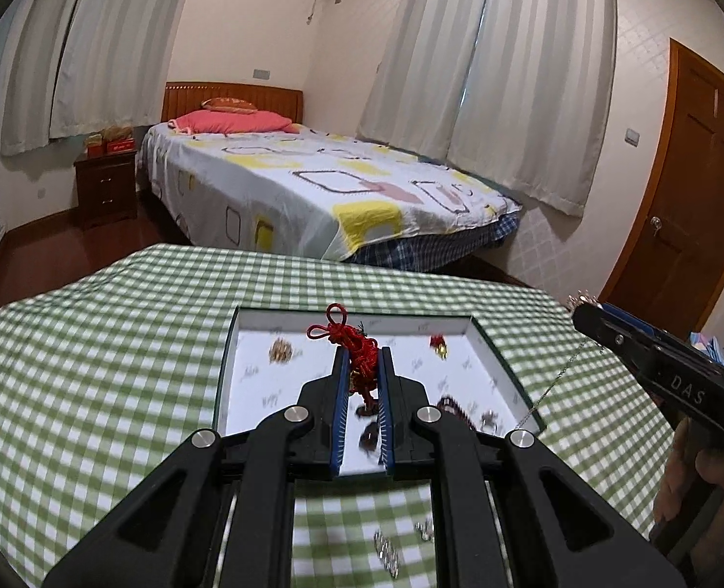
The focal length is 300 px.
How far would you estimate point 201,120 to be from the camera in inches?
61.37

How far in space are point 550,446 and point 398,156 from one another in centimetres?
179.1

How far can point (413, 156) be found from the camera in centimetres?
184.9

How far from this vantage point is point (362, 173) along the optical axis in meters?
1.009

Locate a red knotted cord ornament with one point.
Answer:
(352, 341)

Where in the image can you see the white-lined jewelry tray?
(227, 373)

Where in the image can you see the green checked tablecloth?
(96,358)

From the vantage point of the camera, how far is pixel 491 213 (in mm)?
1306

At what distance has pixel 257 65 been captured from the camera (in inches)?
77.45

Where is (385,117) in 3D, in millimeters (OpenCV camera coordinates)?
(169, -1276, 1908)

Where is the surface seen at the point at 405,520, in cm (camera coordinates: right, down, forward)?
(3.7, 19.5, 20.2)

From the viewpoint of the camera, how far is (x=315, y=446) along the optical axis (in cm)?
6.6

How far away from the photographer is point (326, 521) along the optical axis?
19.2cm

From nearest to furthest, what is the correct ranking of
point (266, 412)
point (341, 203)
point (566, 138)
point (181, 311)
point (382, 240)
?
1. point (266, 412)
2. point (181, 311)
3. point (341, 203)
4. point (382, 240)
5. point (566, 138)

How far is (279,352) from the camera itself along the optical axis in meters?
0.340

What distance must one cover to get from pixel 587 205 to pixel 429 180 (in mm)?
999

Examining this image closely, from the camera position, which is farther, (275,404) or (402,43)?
(402,43)

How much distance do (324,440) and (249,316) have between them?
31.2 cm

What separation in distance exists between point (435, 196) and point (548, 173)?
899 millimetres

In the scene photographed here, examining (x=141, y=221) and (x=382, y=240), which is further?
(x=141, y=221)
